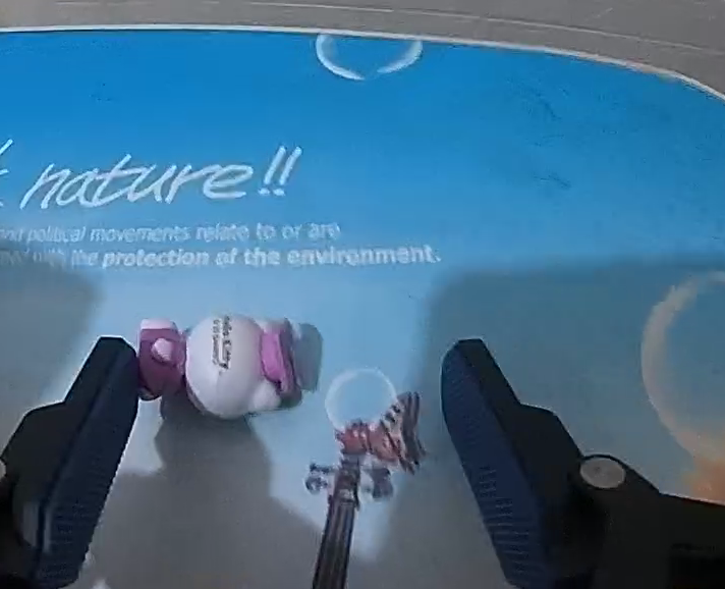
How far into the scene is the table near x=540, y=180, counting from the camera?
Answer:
16.5 centimetres
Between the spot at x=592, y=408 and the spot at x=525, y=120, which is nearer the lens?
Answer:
The spot at x=592, y=408
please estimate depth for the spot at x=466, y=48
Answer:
19.0 centimetres
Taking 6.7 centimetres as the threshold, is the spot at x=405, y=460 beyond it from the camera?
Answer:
Yep
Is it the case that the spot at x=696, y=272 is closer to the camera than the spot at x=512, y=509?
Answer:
Nope
